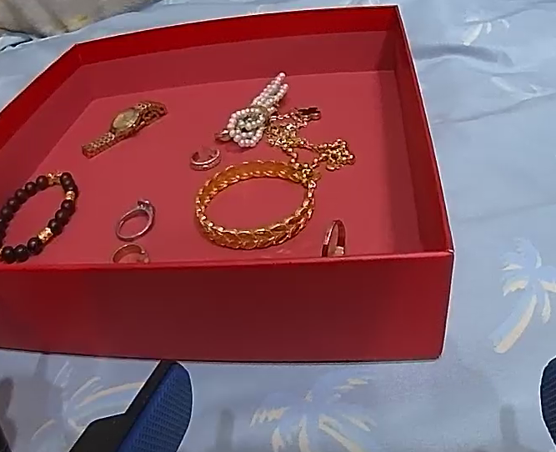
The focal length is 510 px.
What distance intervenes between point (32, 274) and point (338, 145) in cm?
17.1

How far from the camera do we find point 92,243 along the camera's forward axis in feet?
0.806

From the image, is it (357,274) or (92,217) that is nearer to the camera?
(357,274)

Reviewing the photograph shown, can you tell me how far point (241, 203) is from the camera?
0.250 meters

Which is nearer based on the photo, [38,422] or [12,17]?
[38,422]

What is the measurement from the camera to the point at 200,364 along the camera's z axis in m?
0.180

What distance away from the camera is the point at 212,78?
14.19 inches

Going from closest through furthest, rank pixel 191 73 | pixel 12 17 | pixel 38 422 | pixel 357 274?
1. pixel 357 274
2. pixel 38 422
3. pixel 191 73
4. pixel 12 17

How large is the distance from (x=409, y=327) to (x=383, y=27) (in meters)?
0.235

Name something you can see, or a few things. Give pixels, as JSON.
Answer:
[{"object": "small gold ring", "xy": [334, 240]}]

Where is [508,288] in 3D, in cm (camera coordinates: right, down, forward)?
(8.8, 2.4, 18.5)

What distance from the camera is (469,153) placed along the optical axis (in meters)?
0.253

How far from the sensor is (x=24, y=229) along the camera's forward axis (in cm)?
26.3

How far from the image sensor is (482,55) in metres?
0.327

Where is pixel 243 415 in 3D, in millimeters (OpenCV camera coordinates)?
(-13, 62, 163)

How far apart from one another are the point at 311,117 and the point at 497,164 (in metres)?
0.113

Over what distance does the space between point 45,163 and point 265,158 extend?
0.504ft

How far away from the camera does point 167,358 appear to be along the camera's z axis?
0.182 meters
